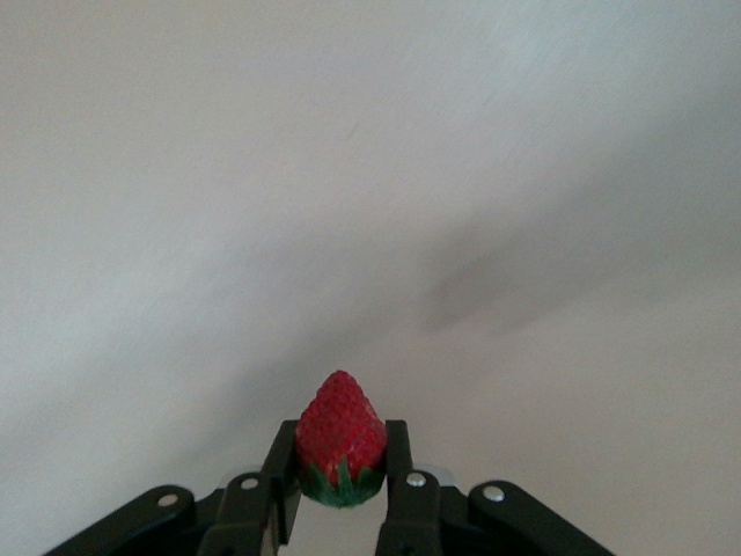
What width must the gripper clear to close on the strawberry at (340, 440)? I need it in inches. 1.1 inches
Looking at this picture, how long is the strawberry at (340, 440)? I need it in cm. It's 4.5 centimeters long.
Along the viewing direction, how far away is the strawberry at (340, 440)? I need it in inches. Looks like 5.1 inches.
